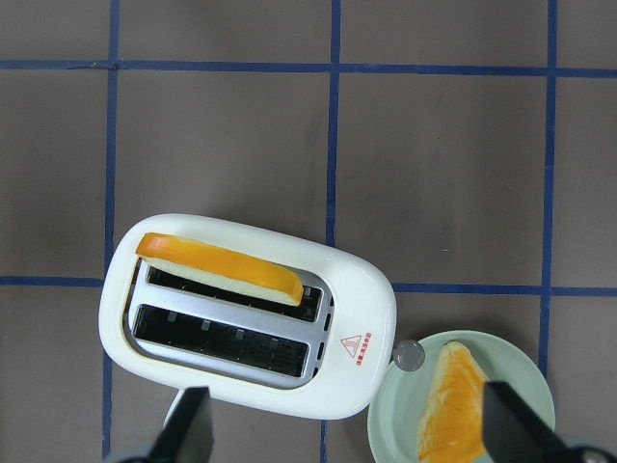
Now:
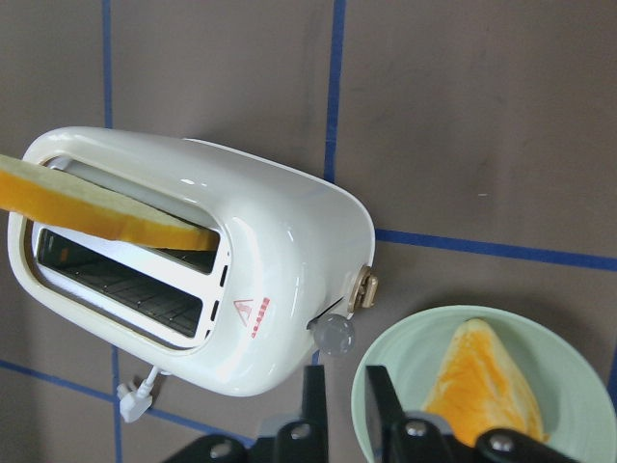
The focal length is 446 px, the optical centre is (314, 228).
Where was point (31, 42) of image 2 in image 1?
[15, 131]
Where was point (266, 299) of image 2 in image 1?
[368, 334]
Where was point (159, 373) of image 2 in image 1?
hidden
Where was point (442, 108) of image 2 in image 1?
[413, 191]
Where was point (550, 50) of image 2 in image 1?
[478, 154]
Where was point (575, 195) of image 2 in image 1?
[503, 246]
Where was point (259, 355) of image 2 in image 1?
[363, 378]
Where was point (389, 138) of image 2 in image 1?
[376, 213]
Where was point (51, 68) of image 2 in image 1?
[40, 155]
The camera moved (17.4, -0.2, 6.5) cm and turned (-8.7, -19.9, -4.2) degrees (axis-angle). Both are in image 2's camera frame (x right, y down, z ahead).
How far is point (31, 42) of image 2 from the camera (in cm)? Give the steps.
Same point in image 1: (15, 131)
Lens distortion: small
Without the rotation = (15, 131) rotated by (8.7, 19.9, 4.2) degrees = (204, 62)
Disparity in x = 204 − 31 = 173 px
Pixels from centre = 204 − 314 = -110 px
Depth = (focal length × move right − pixels from centre × move ahead) ÷ disparity = (446 × 17.4 − (-110) × 6.5) ÷ 173 = (7760.4 − (-715)) ÷ 173 = 8475.4 ÷ 173 = 49.0 cm
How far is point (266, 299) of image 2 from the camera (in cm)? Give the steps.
Same point in image 1: (368, 334)
Lens distortion: small
Without the rotation = (368, 334) rotated by (8.7, 19.9, 4.2) degrees = (529, 281)
Disparity in x = 529 − 266 = 263 px
Pixels from centre = 529 − 314 = 215 px
Depth = (focal length × move right − pixels from centre × move ahead) ÷ disparity = (446 × 17.4 − 215 × 6.5) ÷ 263 = (7760.4 − 1397.5) ÷ 263 = 6362.9 ÷ 263 = 24.2 cm
